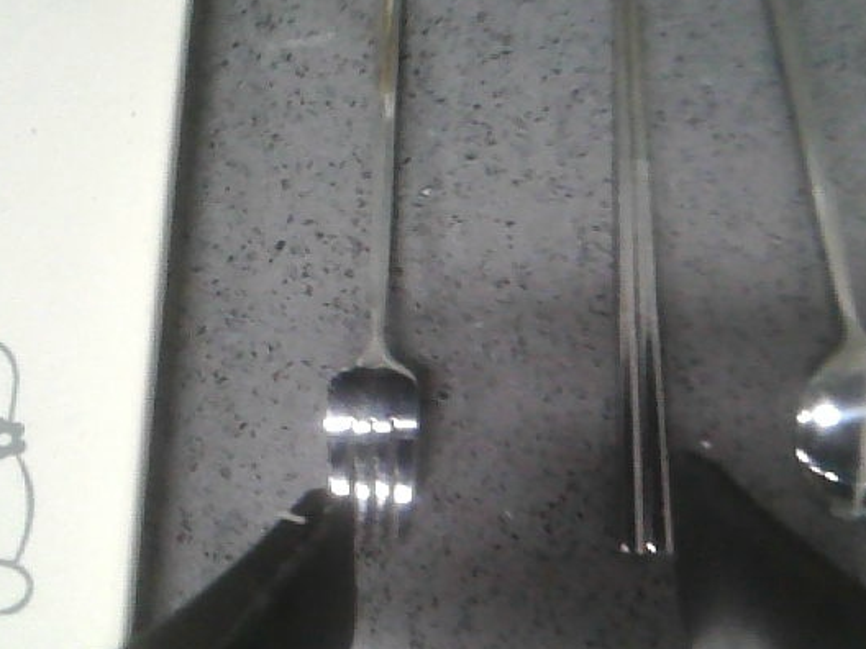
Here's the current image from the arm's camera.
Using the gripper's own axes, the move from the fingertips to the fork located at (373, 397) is 4.1 cm left, 2.8 cm down and 10.6 cm forward.
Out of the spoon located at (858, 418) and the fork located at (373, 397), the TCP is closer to the fork.
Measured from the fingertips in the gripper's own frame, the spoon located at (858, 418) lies 9.8 cm right, 3.8 cm down and 11.3 cm forward.
